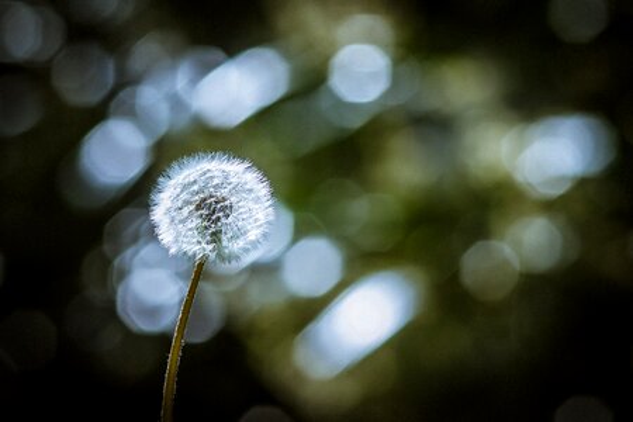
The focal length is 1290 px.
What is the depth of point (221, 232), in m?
0.469
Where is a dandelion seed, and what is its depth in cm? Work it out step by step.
Pixel: (211, 207)
Endpoints: (151, 207), (272, 208)
Size in pixels = sqrt((272 - 151)**2 + (208 - 207)**2) = 121 px
Real size ~ 4.5 cm
Distance = focal length * real size / size in pixels = 1290 * 4.5 / 121 = 48.0 cm
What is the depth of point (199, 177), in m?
0.492
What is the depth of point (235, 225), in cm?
47.4
